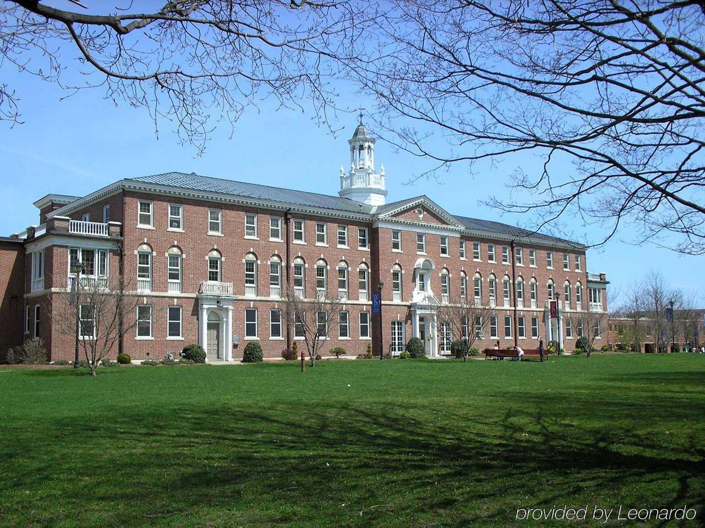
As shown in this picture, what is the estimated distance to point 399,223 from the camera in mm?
53812

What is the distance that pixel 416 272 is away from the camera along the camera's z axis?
54.9m

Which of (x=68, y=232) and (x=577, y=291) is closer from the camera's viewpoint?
(x=68, y=232)

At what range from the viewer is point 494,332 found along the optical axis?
61469mm

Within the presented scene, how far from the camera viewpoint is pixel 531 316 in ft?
216

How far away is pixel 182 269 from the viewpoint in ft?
141

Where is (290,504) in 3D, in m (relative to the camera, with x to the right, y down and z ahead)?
(-0.65, 2.52, 7.28)

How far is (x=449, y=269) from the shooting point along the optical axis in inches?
2266

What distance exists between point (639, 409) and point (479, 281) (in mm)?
47360

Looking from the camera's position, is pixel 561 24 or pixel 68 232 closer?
pixel 561 24

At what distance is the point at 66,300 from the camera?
1407 inches

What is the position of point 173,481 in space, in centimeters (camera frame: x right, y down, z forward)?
(-211, 256, 818)

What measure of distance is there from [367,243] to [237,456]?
143 feet

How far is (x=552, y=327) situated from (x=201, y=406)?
57.6m

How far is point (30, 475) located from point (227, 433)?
11.3 ft

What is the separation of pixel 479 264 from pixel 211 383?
41952mm

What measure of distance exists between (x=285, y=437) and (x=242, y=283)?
115 ft

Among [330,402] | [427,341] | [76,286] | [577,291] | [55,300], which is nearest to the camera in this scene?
[330,402]

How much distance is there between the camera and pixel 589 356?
5216cm

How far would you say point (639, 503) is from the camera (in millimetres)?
7117

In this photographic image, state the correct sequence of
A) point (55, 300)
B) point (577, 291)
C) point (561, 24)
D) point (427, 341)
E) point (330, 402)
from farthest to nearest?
1. point (577, 291)
2. point (427, 341)
3. point (55, 300)
4. point (330, 402)
5. point (561, 24)

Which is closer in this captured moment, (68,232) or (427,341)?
(68,232)

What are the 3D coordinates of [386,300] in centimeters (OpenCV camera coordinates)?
(260, 279, 5259)
